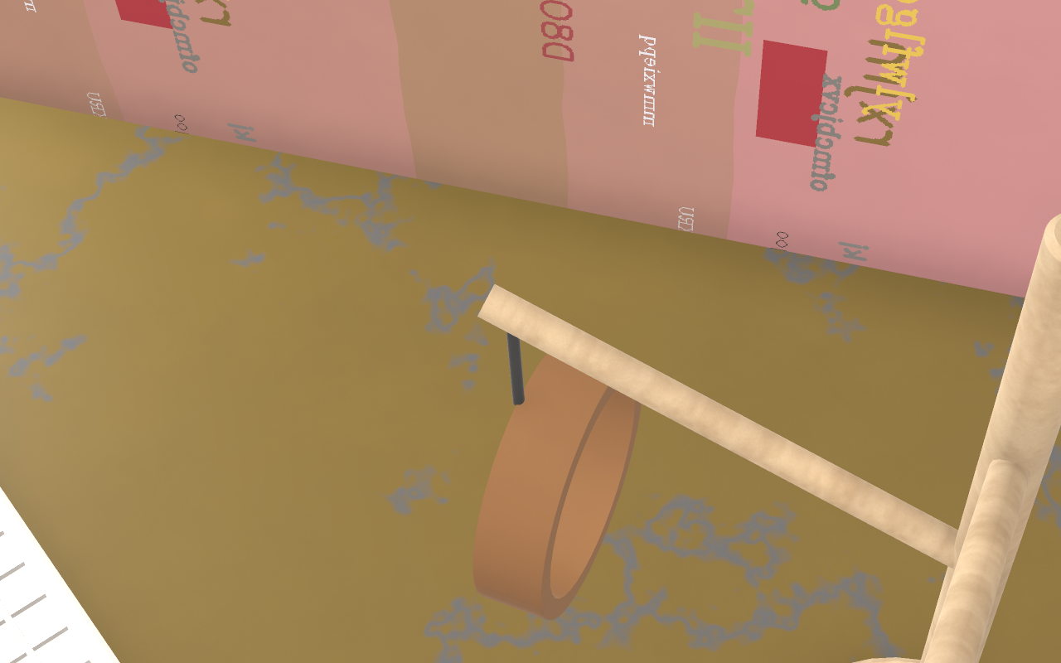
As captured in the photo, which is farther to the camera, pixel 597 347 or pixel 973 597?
pixel 597 347

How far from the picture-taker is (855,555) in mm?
777

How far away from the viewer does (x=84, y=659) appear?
74.5cm

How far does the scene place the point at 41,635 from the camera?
75.3cm

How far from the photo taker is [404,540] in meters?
0.791

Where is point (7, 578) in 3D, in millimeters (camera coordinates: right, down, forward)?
(-219, 103, 772)

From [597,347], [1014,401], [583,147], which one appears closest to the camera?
[1014,401]

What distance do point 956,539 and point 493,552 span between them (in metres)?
0.144

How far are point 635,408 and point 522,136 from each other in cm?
25.2

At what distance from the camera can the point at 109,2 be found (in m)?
0.869

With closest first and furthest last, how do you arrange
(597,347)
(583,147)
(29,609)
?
(597,347)
(29,609)
(583,147)

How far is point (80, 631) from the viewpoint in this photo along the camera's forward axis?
75.6 cm

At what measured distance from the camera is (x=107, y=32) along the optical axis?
34.95 inches

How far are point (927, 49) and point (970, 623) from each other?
1.215 ft

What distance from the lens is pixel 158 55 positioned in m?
0.890

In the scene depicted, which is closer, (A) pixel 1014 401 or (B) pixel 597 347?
(A) pixel 1014 401

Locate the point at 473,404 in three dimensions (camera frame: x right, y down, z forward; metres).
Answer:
(-0.026, 0.033, 0.830)

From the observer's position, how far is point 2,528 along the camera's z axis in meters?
0.787

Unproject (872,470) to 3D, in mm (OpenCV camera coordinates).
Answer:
(148, 60, 801)

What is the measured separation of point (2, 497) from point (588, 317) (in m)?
0.273

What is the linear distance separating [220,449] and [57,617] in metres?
0.107

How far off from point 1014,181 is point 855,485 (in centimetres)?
29.0
